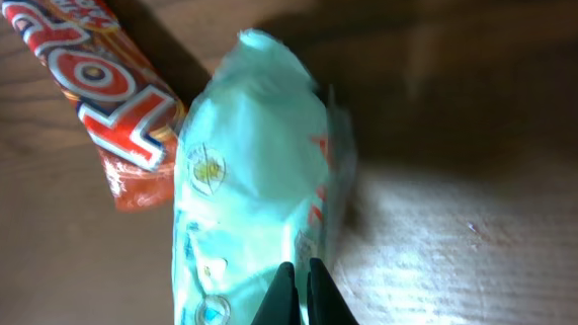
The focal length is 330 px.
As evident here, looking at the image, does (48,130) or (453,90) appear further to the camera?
(48,130)

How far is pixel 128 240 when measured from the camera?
0.639ft

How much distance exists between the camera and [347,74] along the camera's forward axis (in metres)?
0.117

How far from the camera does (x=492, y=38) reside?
96 mm

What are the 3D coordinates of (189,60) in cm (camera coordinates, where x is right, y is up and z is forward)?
(-4.4, 4.5, 14.6)

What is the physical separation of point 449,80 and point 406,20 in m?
0.024

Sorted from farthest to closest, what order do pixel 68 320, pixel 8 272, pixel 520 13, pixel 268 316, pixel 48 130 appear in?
pixel 8 272 → pixel 68 320 → pixel 48 130 → pixel 520 13 → pixel 268 316

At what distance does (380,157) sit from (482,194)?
0.114ft

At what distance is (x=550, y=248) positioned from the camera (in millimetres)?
100

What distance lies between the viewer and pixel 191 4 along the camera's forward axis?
0.139 metres

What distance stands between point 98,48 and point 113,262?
5.31 inches

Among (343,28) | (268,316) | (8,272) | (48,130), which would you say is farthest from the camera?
(8,272)

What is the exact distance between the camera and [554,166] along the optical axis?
3.75 inches

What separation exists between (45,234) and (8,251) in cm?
7.1

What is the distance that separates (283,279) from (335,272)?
64mm

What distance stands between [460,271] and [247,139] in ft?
0.287

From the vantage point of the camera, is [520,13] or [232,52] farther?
[232,52]

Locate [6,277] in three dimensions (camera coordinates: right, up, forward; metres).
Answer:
(-0.249, -0.102, 0.288)

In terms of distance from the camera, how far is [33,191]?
0.762 feet

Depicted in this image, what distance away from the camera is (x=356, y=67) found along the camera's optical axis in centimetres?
11.5

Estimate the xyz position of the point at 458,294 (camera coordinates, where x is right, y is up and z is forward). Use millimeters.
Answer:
(61, -48, 116)

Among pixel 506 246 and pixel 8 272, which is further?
pixel 8 272

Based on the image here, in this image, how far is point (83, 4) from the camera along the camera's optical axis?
15.0 centimetres
